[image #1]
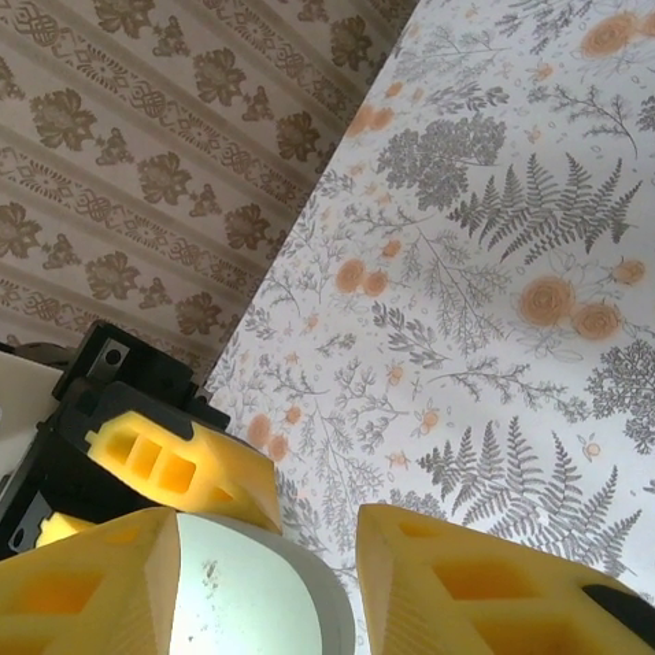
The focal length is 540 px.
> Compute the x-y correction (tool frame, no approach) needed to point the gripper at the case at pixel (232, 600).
left by 0.8 cm, down by 3.6 cm
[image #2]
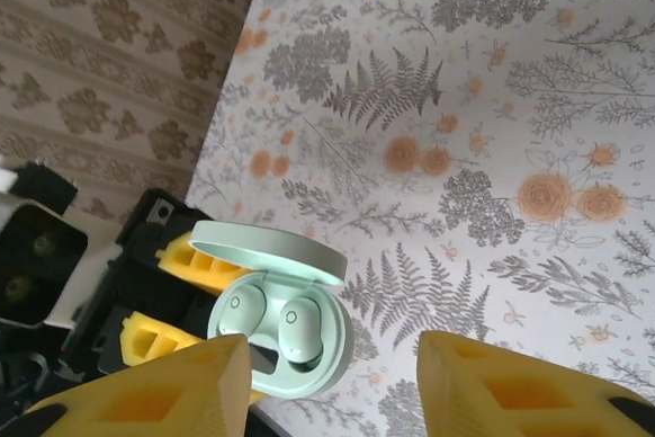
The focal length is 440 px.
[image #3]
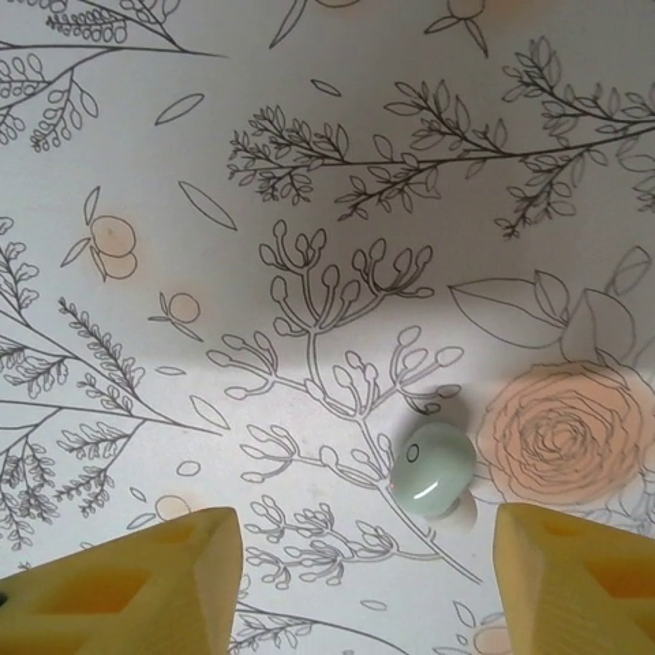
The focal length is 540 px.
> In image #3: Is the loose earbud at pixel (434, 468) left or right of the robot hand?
right
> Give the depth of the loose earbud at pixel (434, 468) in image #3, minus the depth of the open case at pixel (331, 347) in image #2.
-3.5 cm
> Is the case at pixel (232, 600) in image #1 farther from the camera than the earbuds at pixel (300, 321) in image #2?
no
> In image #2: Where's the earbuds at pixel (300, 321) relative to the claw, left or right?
left
